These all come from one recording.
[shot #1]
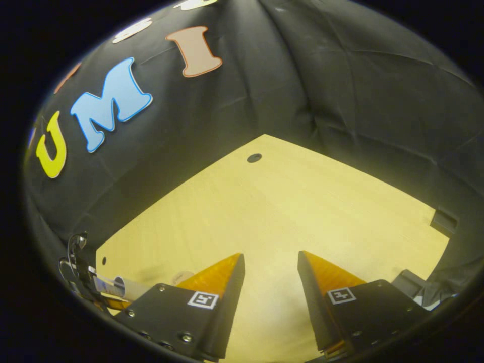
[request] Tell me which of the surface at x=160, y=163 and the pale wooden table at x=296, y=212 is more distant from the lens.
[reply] the surface at x=160, y=163
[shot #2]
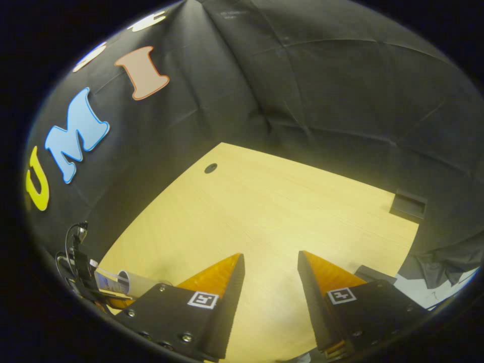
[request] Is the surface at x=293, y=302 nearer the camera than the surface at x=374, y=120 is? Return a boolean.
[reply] true
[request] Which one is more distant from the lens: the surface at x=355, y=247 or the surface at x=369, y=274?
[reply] the surface at x=355, y=247
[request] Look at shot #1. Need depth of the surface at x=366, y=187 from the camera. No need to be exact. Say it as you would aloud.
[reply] twelve inches
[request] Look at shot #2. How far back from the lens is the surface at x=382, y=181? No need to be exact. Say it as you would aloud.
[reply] seventeen inches
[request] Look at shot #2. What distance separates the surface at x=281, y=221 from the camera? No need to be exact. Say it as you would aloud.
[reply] thirteen inches
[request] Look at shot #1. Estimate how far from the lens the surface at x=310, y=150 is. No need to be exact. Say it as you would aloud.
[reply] twenty-one inches
